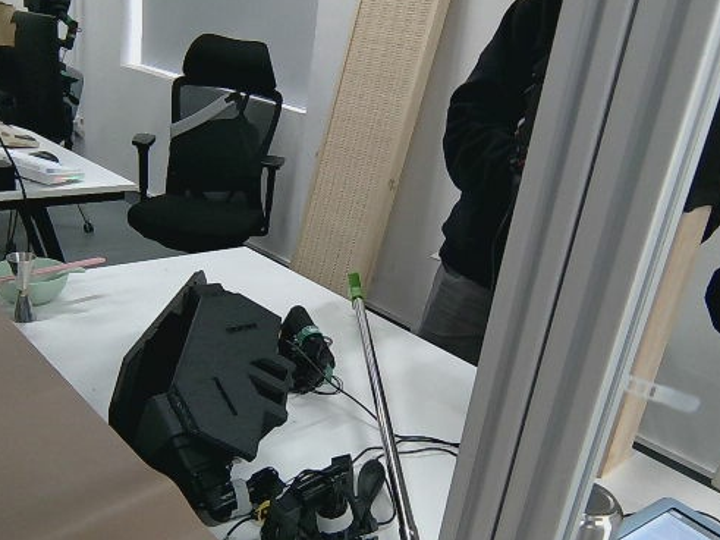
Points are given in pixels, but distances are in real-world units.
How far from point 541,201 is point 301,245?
260.4 centimetres

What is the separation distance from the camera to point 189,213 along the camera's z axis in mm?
2864

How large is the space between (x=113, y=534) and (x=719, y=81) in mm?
575

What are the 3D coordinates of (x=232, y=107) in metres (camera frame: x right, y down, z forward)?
(-0.583, -0.740, 3.114)

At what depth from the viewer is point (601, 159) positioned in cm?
28.2

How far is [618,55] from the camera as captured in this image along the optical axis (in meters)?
0.28

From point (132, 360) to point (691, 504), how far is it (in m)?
0.78

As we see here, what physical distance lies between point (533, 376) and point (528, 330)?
2.2 cm

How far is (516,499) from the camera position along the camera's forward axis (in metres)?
0.33

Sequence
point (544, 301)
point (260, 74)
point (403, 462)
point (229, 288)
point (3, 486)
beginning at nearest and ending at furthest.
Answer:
point (544, 301)
point (3, 486)
point (403, 462)
point (229, 288)
point (260, 74)

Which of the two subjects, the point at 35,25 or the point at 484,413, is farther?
the point at 35,25

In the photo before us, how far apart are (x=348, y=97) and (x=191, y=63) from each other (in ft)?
2.72

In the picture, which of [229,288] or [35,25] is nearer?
[229,288]

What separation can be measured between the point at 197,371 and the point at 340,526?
0.807 feet

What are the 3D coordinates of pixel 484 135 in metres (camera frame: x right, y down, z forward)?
(0.216, -0.233, 1.193)

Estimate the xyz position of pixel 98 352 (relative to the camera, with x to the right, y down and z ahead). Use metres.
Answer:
(-0.428, 0.136, 1.098)

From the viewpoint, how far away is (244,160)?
3.15 metres

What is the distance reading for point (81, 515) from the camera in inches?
23.99

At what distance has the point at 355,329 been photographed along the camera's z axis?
132.8 cm

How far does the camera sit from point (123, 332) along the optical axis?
1.18m

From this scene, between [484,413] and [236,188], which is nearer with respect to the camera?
[484,413]

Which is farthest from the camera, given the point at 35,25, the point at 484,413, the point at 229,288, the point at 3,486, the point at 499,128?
the point at 35,25

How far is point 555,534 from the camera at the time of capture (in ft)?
1.06
